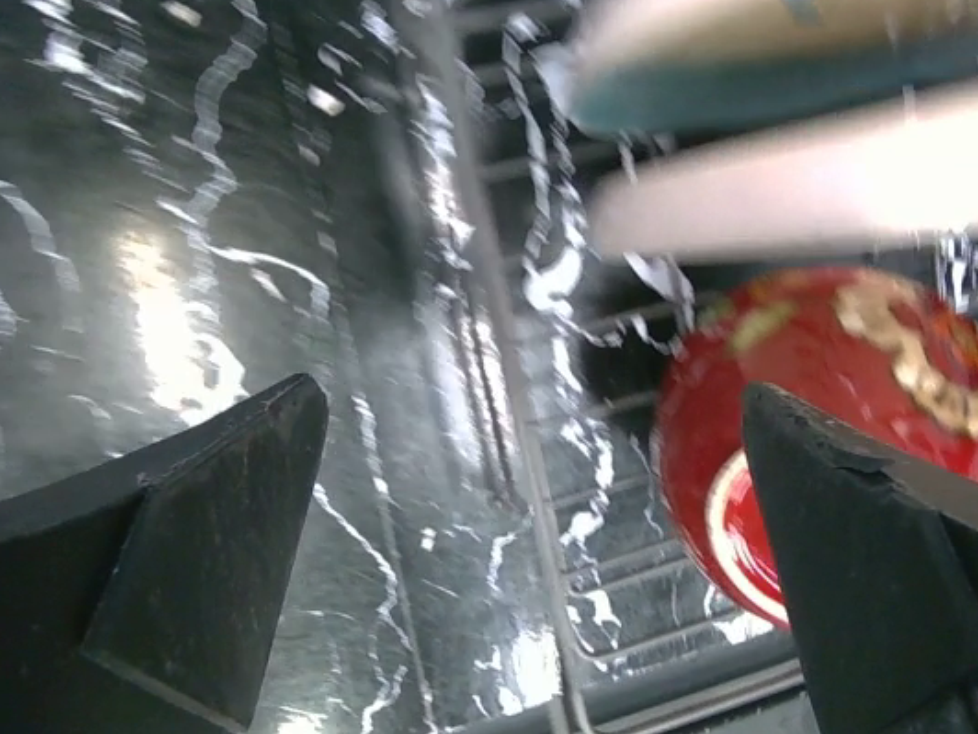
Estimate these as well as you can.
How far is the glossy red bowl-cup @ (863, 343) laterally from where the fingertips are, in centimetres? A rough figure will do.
9 centimetres right.
